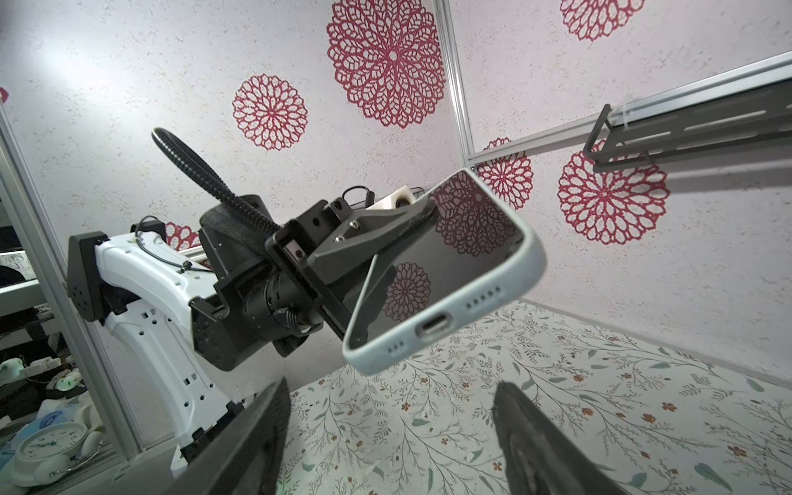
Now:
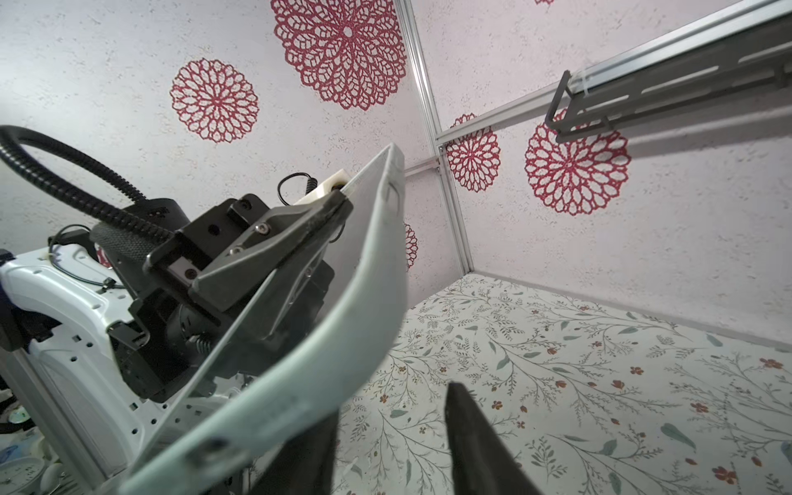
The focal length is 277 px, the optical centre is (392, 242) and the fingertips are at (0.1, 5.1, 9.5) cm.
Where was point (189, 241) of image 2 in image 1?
[301, 228]
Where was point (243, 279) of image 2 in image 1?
[350, 259]
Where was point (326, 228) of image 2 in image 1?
[422, 226]
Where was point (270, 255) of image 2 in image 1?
[375, 243]
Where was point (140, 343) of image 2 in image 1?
[218, 315]
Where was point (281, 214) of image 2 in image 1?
[369, 215]
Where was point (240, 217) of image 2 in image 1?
[335, 214]
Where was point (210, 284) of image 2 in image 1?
[324, 262]
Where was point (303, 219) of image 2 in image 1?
[403, 218]
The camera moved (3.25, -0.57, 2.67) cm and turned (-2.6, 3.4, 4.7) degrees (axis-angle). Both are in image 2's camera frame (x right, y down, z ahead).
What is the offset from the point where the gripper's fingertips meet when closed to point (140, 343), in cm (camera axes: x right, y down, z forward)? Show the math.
Match in image 1: (218, 315)
Lens distortion: small
Without the rotation = (218, 315) rotated by (2.6, -3.4, -4.7) degrees = (203, 319)
Parallax in x = 203 - 140 = 63 px
Pixels from centre = 203 - 392 = -189 px
Depth = (focal length · move right - pixels from centre · move ahead) / parallax = (277 · 3.25 - (-189) · 2.67) / 63 = (900.25 - (-504.63)) / 63 = 1404.88 / 63 = 22.3 cm
Right of the camera ≈ -20.4 cm
Down from the camera ≈ 7.6 cm
Offset = (right, down, depth) - fingertips = (-20.4, 7.6, 22.3) - (0.1, 5.1, 9.5) = (-20.5, 2.5, 12.8) cm
Between the fingers? no
